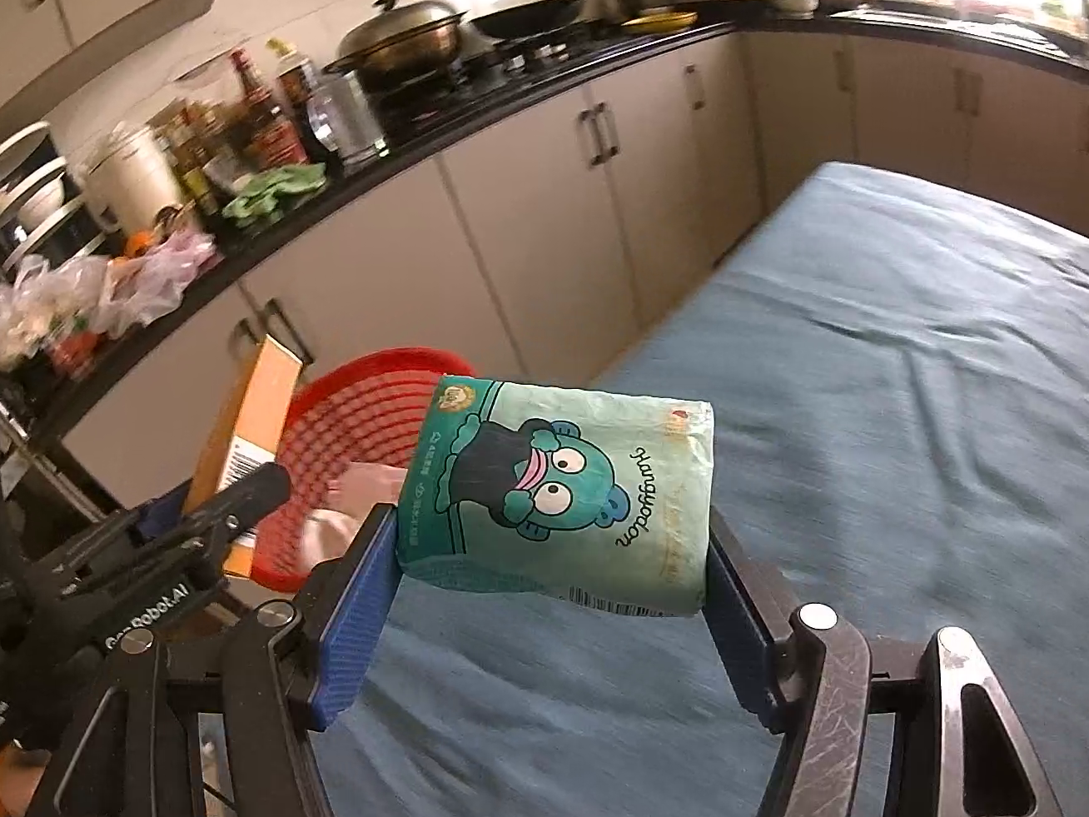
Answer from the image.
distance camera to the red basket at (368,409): 0.407 metres
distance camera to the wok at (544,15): 1.027 metres
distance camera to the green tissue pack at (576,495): 0.099 metres
